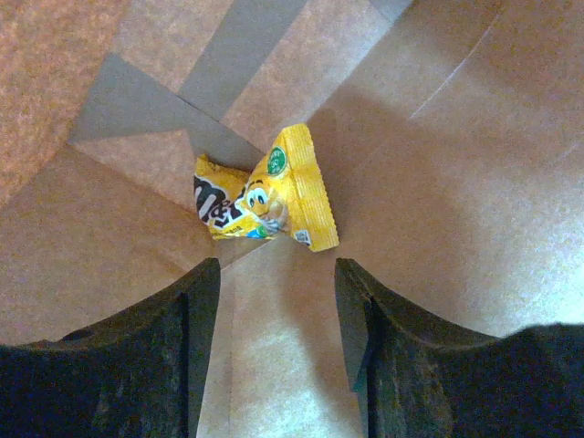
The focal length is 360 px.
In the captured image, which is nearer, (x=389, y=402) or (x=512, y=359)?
(x=512, y=359)

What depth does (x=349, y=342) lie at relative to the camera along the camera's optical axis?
11.9 centimetres

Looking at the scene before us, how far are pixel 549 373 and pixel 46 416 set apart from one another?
0.198ft

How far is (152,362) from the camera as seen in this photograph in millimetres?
75

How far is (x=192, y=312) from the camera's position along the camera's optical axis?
0.344ft

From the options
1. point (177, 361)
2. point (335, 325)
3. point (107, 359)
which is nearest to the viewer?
point (107, 359)

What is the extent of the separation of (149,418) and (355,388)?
61mm

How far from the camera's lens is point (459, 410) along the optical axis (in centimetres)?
5.1

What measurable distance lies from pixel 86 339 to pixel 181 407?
3.8 cm

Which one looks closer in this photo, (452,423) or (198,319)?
(452,423)

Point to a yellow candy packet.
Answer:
[265,195]

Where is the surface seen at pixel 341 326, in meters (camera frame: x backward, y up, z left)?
(-0.134, -0.039, -0.018)

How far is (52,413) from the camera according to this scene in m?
0.049

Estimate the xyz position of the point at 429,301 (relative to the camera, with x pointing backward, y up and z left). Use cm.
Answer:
(-14.8, -3.3, -5.6)

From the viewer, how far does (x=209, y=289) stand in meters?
0.128

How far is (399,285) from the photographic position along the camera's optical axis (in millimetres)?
159

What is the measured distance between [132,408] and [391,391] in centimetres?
5.0

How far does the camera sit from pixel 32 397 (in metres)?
0.045
